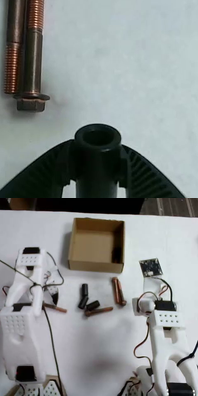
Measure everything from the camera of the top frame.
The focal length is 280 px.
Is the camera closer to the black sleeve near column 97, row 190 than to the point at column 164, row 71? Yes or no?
Yes.

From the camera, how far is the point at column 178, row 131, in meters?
The camera is 0.173m from the point at column 178, row 131.

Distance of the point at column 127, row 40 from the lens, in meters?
The point at column 127, row 40 sits about 0.175m away.

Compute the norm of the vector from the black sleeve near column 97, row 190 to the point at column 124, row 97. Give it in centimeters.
I'd say 6.5cm.

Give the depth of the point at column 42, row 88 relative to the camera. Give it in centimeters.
The depth is 17.1cm.

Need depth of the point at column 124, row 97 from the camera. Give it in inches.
That's 6.8in.

